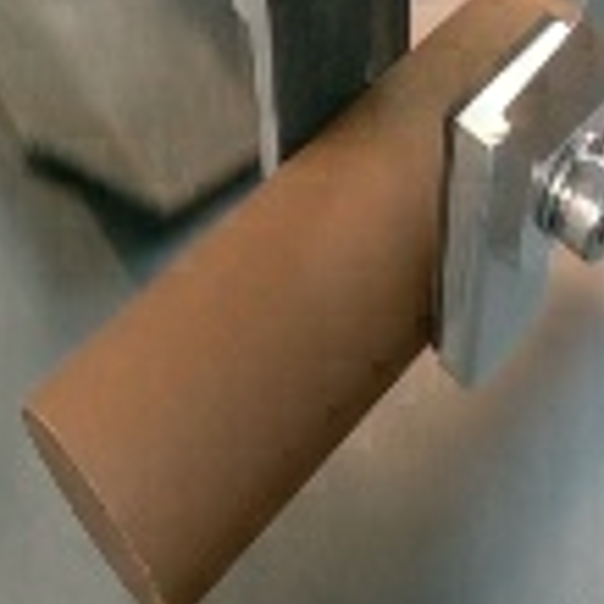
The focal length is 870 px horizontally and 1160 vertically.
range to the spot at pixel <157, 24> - 0.254 m
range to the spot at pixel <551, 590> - 0.162 m
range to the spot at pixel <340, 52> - 0.143 m
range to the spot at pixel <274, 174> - 0.146 m
